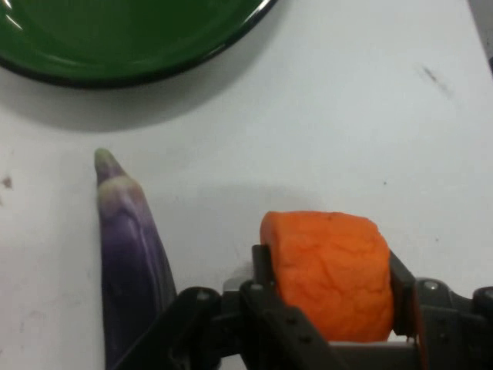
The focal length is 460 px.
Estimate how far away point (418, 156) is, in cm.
23.4
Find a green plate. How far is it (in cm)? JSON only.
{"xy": [72, 42], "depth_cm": 25.4}
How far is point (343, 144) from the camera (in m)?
0.238
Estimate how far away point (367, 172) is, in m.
0.234
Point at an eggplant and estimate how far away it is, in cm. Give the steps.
Pixel: (137, 283)
Endpoints: (102, 259), (166, 256)
Apparent size = √((166 − 102)² + (259 − 256)²) = 64 px
Physical size ≈ 2.9 cm
Depth = focal length × physical size ÷ apparent size = 460 × 2.9 ÷ 64 = 20.8 cm
